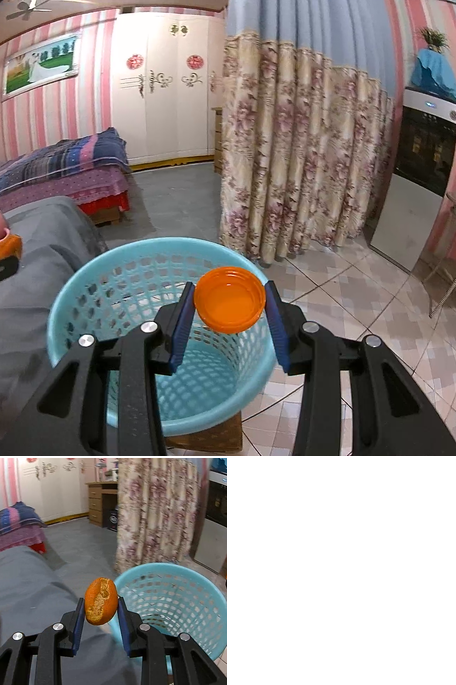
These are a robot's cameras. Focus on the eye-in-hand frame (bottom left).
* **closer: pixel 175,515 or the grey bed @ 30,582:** The grey bed @ 30,582.
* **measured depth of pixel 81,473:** 7.0 ft.
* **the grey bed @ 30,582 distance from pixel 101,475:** 8.3 ft.
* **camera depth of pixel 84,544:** 5.2 ft.
